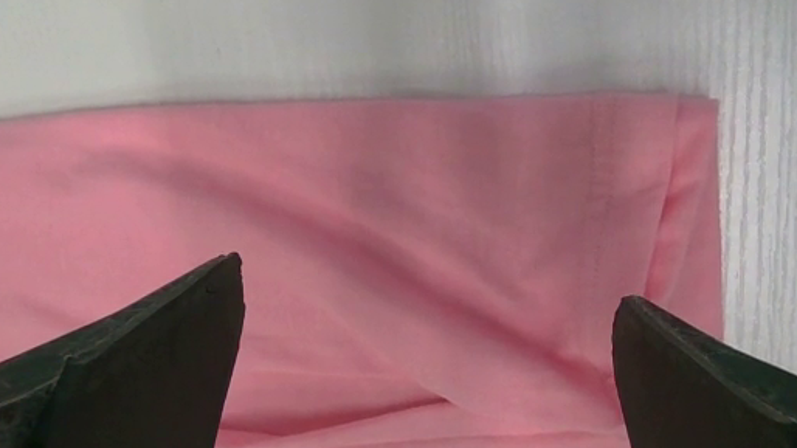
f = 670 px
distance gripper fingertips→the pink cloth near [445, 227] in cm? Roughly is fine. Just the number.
8

